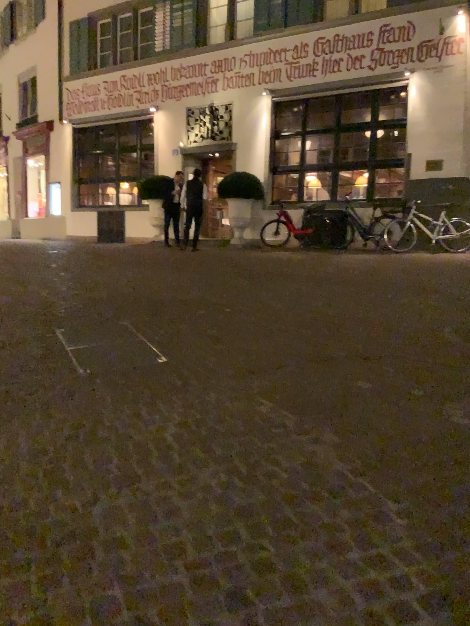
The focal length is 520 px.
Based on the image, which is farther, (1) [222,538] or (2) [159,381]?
(2) [159,381]

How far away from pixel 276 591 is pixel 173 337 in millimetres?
3008

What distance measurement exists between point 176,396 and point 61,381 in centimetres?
84

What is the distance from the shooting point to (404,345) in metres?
4.33

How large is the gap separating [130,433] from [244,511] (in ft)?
3.00

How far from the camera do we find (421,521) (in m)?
2.10

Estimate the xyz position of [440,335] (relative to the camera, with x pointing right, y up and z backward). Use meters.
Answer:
(1.80, -0.25, -4.53)

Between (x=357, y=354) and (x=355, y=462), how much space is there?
5.53ft

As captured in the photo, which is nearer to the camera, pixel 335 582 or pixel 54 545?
pixel 335 582

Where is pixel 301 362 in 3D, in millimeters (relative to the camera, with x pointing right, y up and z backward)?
(512, -427, -3982)

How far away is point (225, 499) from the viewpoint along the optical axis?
224cm

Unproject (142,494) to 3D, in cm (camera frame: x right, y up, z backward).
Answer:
(-40, -82, -227)

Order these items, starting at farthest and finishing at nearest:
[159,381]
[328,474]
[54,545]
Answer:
[159,381] → [328,474] → [54,545]

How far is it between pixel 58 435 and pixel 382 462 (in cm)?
168

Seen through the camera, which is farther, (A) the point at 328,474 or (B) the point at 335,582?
(A) the point at 328,474

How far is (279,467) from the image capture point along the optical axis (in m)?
2.49

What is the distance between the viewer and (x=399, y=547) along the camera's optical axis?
194 centimetres

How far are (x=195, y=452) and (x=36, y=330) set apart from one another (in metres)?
2.69

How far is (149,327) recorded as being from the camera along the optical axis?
4.88 metres

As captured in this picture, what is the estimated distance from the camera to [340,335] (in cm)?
464

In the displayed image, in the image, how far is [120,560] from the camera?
1.87m

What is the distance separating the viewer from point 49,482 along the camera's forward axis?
2350mm

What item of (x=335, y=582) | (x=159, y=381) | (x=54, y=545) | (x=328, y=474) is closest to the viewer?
(x=335, y=582)
